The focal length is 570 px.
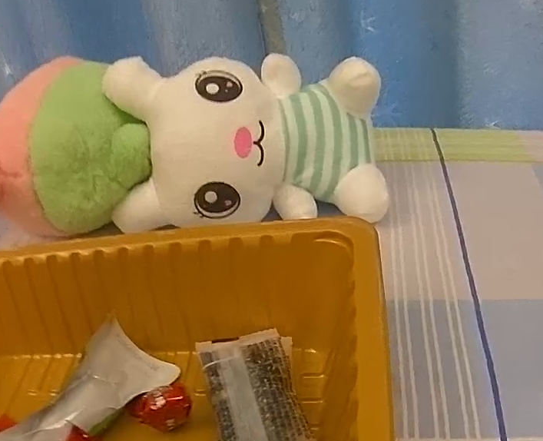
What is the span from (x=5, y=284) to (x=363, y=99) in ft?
0.853

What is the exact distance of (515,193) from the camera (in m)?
0.410

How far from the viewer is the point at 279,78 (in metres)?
0.387

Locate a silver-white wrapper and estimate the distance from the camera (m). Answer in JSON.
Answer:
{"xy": [87, 411], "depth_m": 0.258}

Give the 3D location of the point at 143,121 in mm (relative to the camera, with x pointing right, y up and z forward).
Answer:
(-87, 72, 392)

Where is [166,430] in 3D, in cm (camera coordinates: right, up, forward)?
(-5.1, -10.1, 26.2)

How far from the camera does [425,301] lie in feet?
1.068

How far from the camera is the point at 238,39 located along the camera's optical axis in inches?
21.14

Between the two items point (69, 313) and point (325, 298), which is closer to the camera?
point (325, 298)

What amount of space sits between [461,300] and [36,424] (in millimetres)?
243

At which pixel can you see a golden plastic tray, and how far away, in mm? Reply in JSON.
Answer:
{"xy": [367, 311], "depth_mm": 230}

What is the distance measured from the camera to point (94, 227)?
40.9 cm

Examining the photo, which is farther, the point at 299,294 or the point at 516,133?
the point at 516,133

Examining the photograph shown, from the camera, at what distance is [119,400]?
0.890ft

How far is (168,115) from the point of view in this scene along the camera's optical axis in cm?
36.9

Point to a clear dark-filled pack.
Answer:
(255, 402)

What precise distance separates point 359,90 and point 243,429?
241mm

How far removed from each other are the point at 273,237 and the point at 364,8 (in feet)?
1.246

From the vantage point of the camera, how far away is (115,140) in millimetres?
381

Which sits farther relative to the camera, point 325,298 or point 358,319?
point 325,298
